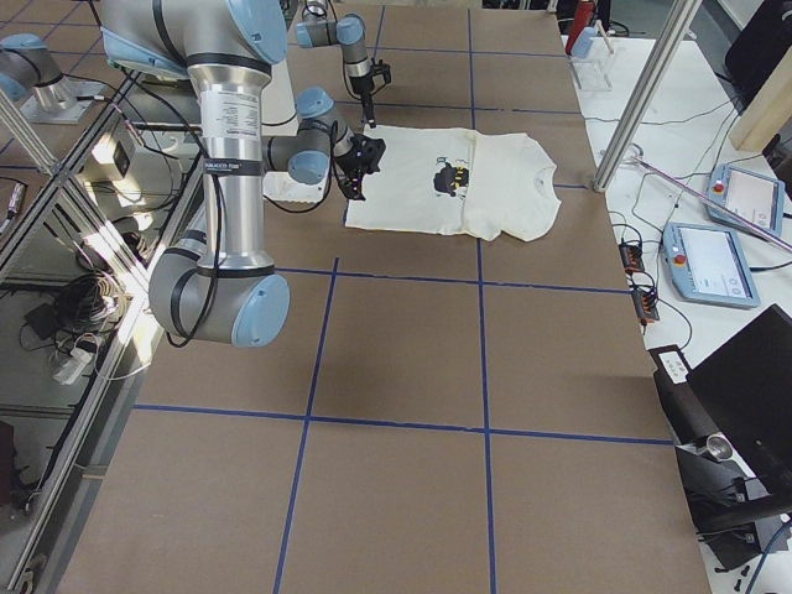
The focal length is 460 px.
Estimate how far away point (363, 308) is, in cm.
118.9
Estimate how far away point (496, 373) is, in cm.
108.6
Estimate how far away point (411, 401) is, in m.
1.047
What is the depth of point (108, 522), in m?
0.900
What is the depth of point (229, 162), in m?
0.649
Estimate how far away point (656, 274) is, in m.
1.366
